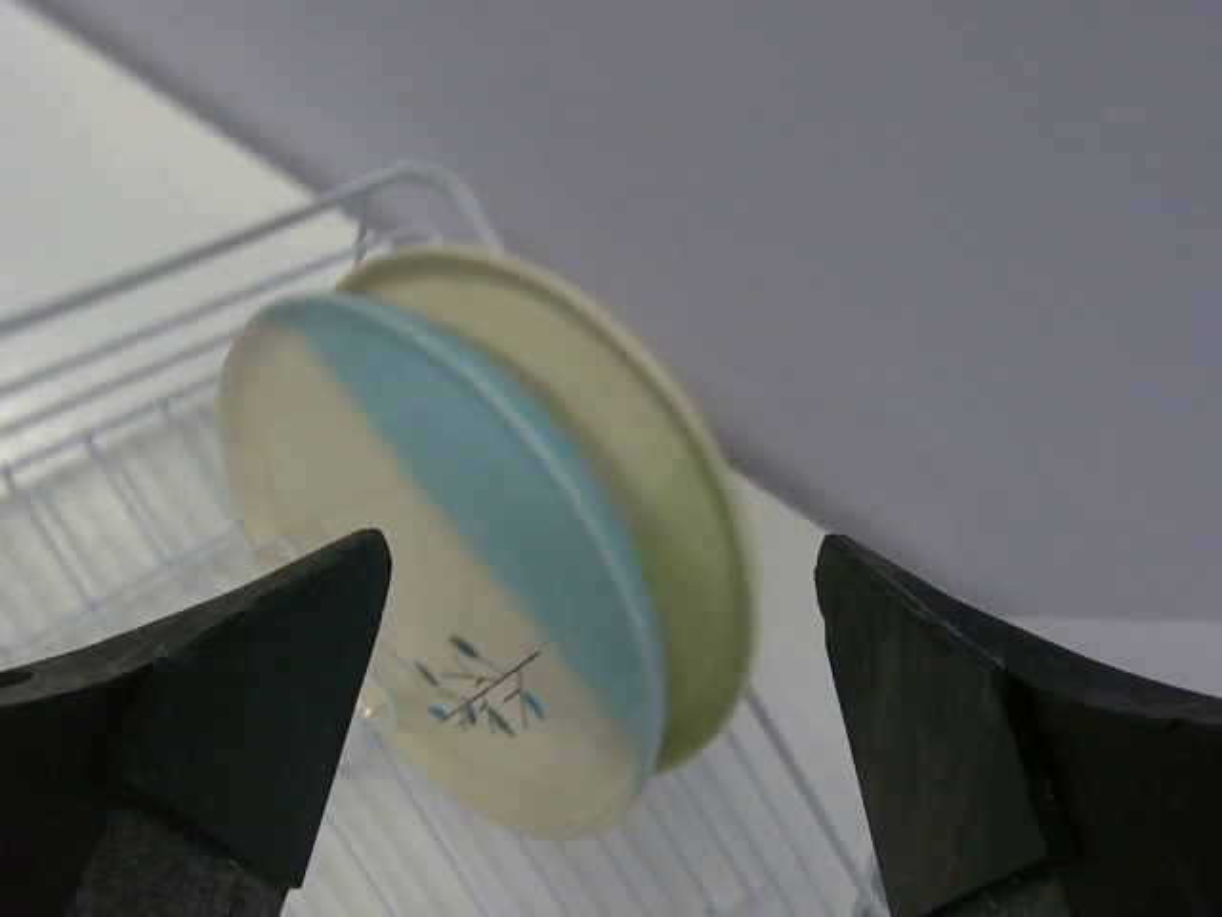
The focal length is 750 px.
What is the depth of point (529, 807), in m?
0.268
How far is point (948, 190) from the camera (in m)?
0.224
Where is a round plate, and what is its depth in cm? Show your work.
Position in the image: (329, 428)
Edge pixels: (285, 299), (625, 810)
Size in the image = √((625 - 285)² + (810 - 299)²) = 614 px
Actual size ≈ 18.7 cm
Distance = focal length × actual size / size in the image = 750 × 18.7 / 614 = 22.8 cm
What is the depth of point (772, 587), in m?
0.444
